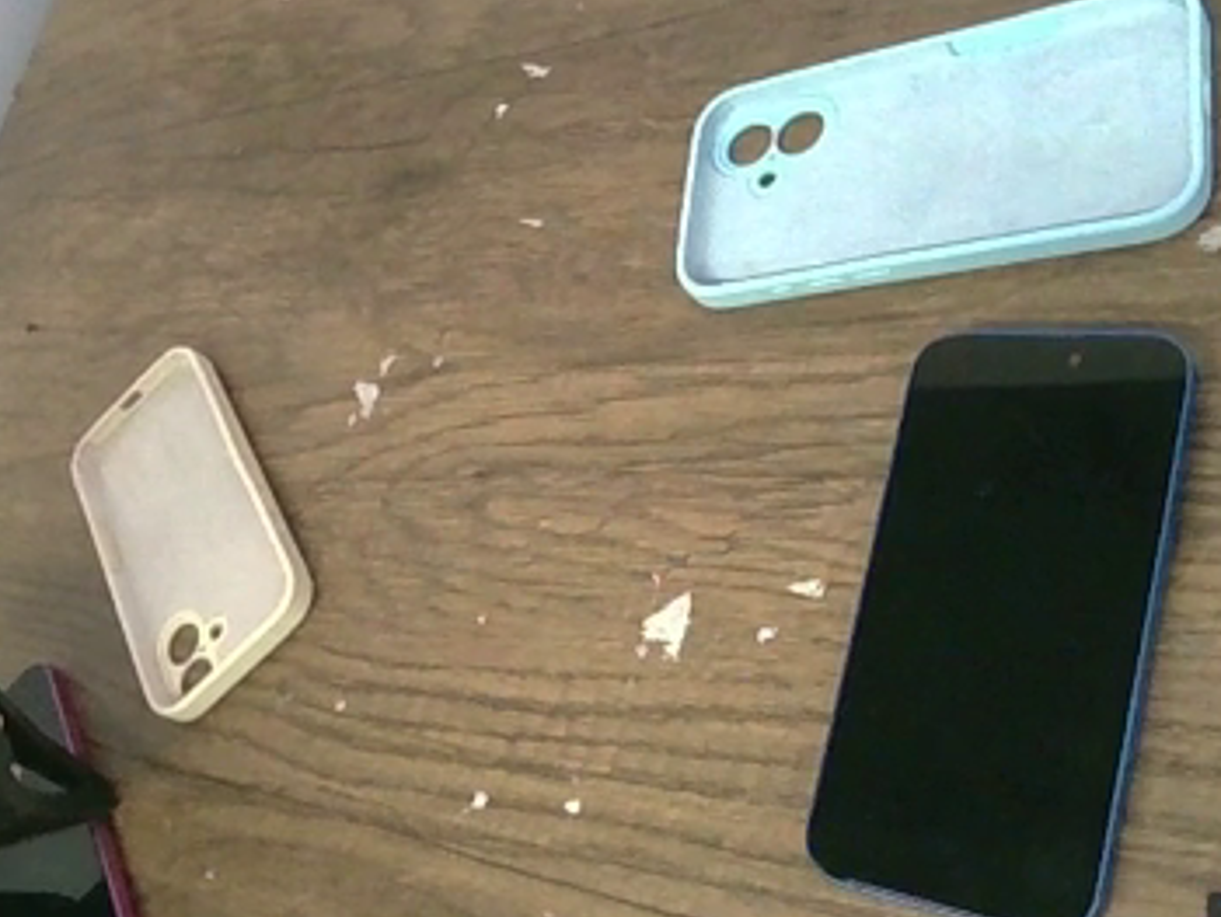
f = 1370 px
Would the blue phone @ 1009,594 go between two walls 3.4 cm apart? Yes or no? no
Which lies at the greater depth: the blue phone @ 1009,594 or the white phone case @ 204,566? The white phone case is deeper.
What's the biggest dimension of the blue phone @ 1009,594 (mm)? 147 mm end to end.
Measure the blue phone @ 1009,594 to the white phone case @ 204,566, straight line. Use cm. Approximately 29.9 cm.
